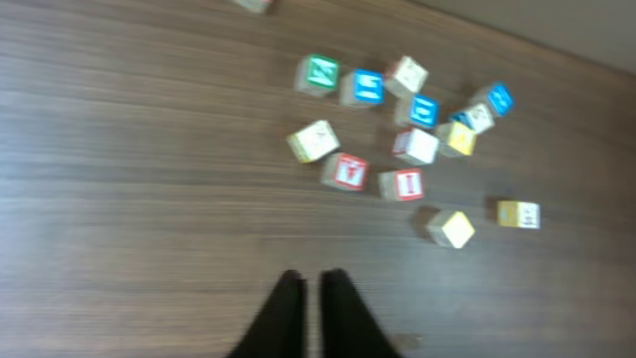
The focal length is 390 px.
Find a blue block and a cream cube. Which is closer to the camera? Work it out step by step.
Blue block: at (426, 108), depth ≈ 41.2 cm
Cream cube: at (312, 142), depth ≈ 36.5 cm
Comparison: 36.5 < 41.2
Closer to the camera: cream cube
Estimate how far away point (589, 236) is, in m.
0.521
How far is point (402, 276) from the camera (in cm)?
41.4
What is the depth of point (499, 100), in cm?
45.1
